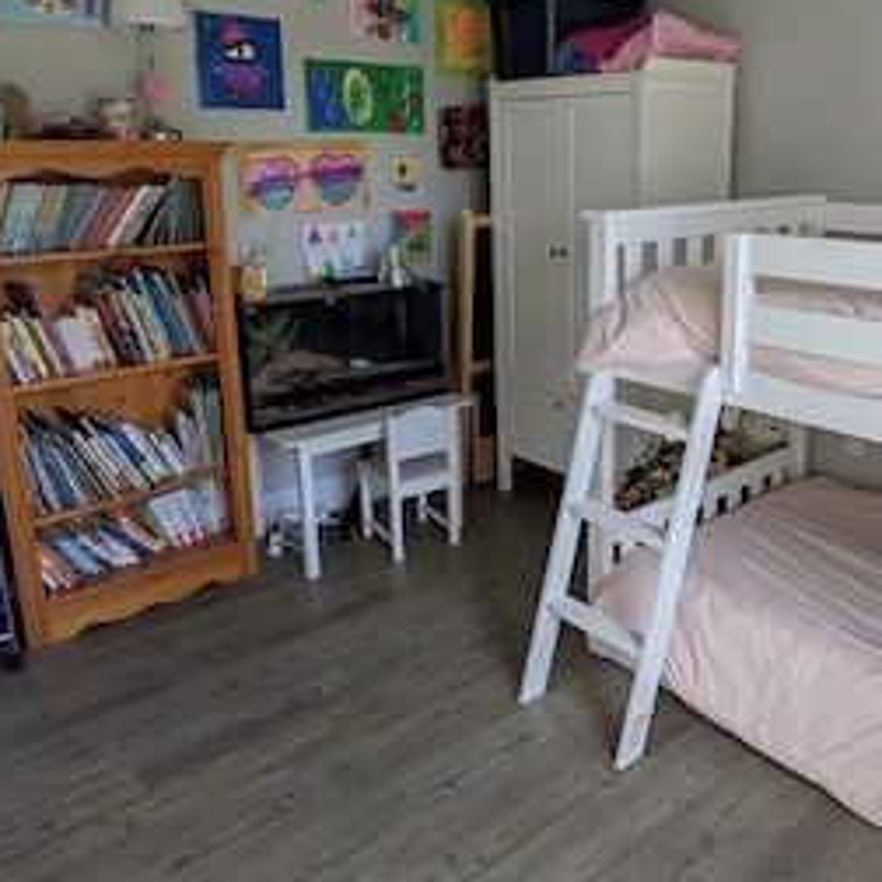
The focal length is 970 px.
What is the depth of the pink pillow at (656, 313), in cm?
218.2
